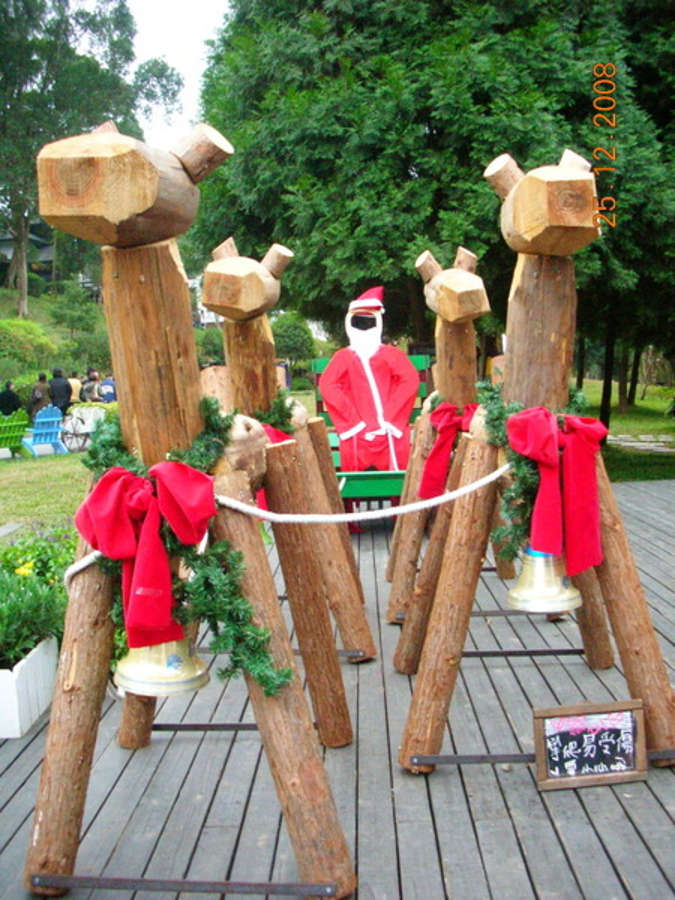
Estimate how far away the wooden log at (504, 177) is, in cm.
318.3
